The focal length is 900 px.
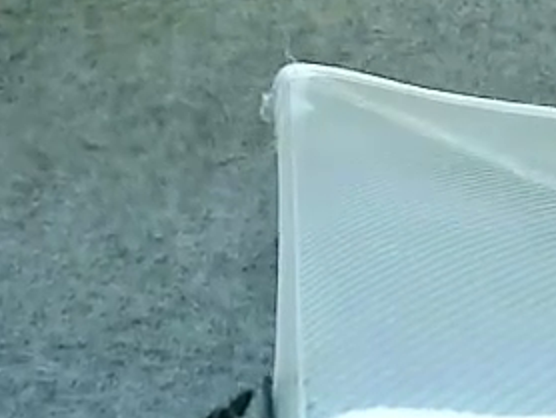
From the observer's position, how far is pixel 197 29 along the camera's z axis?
14.99 inches

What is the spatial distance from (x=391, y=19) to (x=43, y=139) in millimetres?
147

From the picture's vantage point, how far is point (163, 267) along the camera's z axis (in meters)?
0.314

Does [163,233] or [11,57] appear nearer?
[163,233]

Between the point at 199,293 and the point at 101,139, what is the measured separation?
0.270 feet

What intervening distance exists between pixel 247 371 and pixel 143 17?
174 millimetres

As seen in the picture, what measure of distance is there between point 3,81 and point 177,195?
9.8 centimetres

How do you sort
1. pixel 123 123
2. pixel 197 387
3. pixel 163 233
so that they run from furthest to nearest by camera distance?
pixel 123 123, pixel 163 233, pixel 197 387

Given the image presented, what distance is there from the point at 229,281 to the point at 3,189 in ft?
0.320

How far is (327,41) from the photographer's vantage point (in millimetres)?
369

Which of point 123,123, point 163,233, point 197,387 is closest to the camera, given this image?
point 197,387

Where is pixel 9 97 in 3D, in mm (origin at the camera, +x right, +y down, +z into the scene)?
(-108, -45, 369)

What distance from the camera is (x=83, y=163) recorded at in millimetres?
345

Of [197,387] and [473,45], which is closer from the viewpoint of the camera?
[197,387]

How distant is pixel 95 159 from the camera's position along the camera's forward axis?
1.134ft

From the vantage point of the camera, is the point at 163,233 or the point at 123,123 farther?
the point at 123,123

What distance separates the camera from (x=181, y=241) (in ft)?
1.047

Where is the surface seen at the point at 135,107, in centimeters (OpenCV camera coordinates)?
(-5.6, -4.0, 35.9)

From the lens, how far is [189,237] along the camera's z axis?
0.320 meters

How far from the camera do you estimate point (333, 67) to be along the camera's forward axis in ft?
1.185

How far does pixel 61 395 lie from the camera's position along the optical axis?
29.0cm

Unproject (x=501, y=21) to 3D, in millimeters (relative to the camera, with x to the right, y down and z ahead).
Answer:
(90, -75, 366)

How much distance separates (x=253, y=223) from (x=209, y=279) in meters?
0.027
